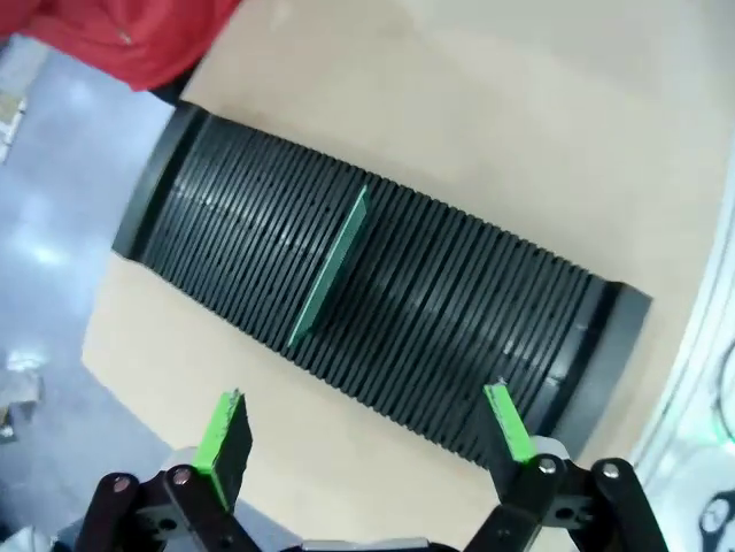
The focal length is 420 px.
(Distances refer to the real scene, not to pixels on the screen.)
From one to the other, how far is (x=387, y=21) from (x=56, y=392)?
2132 millimetres

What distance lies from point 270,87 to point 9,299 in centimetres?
240.6

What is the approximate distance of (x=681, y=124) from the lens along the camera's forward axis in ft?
0.99

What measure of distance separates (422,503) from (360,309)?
17.5 cm

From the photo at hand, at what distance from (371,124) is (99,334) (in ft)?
1.31

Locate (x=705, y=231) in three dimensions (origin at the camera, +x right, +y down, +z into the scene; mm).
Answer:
(310, -46, 289)

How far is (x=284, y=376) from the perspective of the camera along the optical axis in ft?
1.21

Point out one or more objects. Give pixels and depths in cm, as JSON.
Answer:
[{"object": "rack", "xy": [461, 334], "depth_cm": 31.5}]

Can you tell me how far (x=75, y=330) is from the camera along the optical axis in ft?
5.17

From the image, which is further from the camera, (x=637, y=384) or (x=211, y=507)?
(x=637, y=384)

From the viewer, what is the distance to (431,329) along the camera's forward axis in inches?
12.65

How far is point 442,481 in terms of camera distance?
1.052 ft

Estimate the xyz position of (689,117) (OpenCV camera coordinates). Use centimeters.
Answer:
(31.9, -16.3, 29.9)

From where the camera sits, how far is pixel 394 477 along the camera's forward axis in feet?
1.08

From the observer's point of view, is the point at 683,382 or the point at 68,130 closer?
the point at 683,382

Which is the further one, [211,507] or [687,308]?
[687,308]

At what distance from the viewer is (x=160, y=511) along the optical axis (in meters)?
0.08

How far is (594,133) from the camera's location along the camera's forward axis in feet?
1.06
